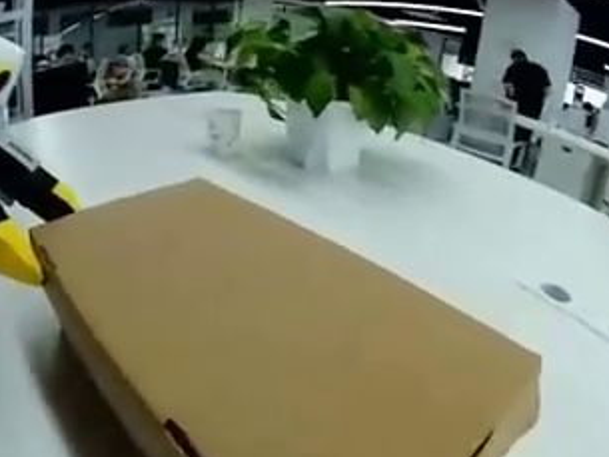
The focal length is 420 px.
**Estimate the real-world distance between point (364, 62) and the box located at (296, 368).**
That's roughly 58.3cm.

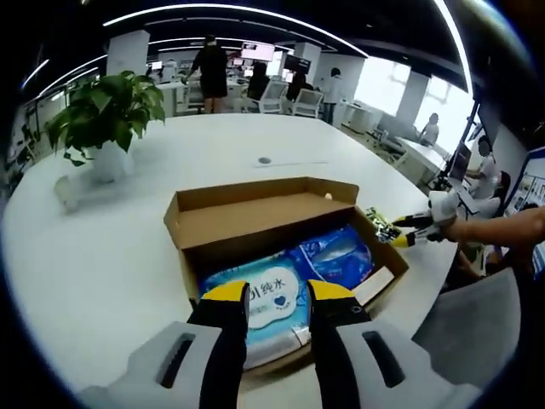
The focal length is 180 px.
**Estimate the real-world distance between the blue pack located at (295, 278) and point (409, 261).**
That's roughly 31.5cm.

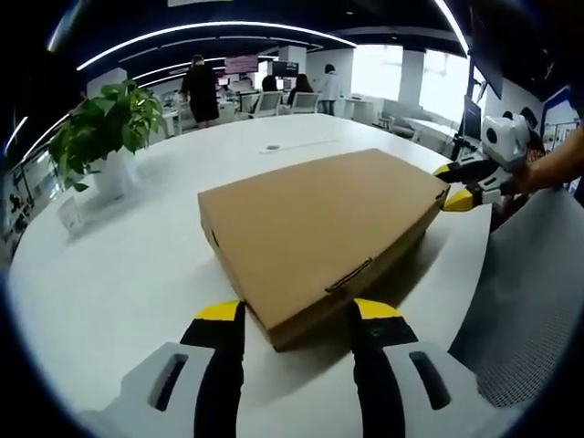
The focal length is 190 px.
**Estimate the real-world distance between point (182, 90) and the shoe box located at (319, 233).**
That's roughly 307.5cm.

